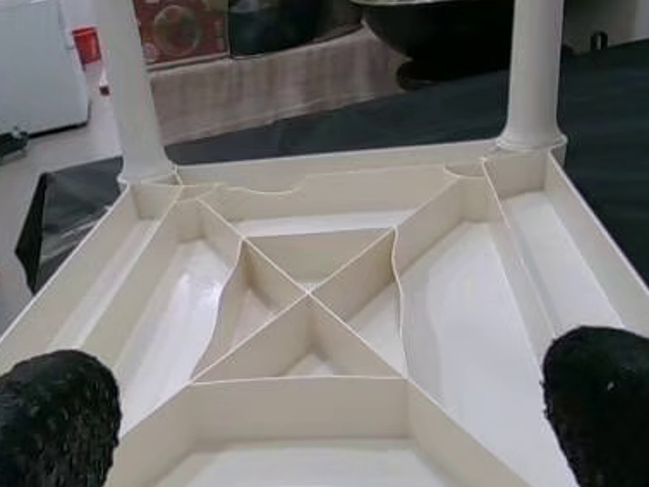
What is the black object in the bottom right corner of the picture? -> A gripper fingertip
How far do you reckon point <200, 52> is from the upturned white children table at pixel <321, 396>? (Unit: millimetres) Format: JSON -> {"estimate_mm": 1112}
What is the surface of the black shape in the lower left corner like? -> It is rough and bumpy.
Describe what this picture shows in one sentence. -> A white plastic table or stool lies upside down on a dark surface with its ribbed underside showing, while two black gripper fingertips reach in from the lower corners.
